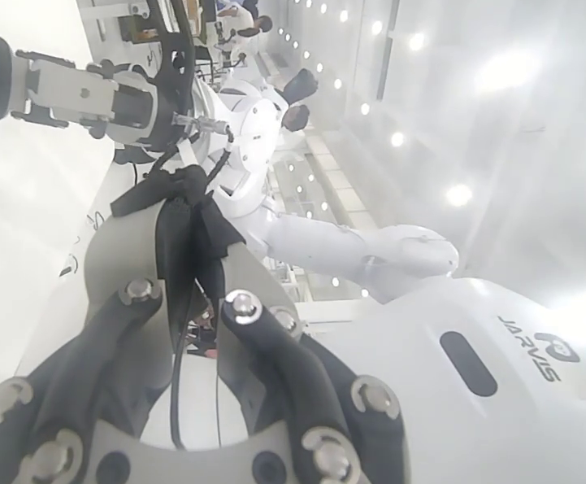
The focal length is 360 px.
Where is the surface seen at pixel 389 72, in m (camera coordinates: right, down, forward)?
(1.271, -2.446, 5.523)

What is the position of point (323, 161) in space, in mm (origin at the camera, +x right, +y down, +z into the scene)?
(407, -1358, 6209)

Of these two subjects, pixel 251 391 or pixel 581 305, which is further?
pixel 581 305

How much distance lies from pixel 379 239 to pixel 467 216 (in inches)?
185.63

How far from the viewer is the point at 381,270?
0.642 meters

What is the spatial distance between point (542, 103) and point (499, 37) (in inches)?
32.80

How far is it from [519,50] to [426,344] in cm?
468.3

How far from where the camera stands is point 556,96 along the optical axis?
4.021m

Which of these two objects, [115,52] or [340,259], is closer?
[340,259]

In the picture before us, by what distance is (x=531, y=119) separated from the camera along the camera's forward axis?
4237mm

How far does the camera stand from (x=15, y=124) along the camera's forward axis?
14.14 inches

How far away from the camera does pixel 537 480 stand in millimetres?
370

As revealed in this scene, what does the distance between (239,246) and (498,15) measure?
5.155m

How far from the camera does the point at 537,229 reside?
4.422 meters

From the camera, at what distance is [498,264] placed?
482.3 centimetres

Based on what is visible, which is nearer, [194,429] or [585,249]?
[194,429]

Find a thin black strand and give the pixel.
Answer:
(175, 372)

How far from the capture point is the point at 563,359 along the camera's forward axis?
41.9 cm
